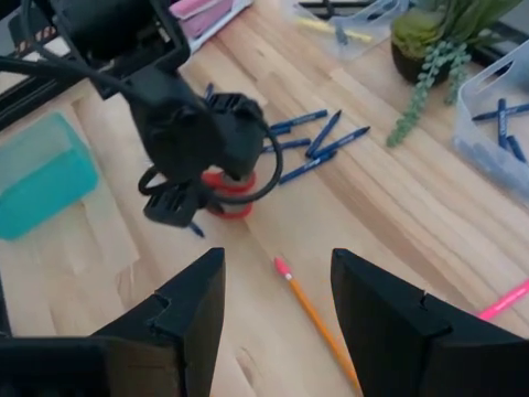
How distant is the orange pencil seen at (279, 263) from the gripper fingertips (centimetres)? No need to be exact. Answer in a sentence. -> From the fingertips, the distance to the orange pencil seen at (279, 263) comes to 31 centimetres.
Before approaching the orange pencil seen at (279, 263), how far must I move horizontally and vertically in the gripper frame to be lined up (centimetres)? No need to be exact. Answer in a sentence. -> In gripper coordinates, pointing the fingers straight at the orange pencil seen at (279, 263) calls for a shift of 2 centimetres right and 16 centimetres down.
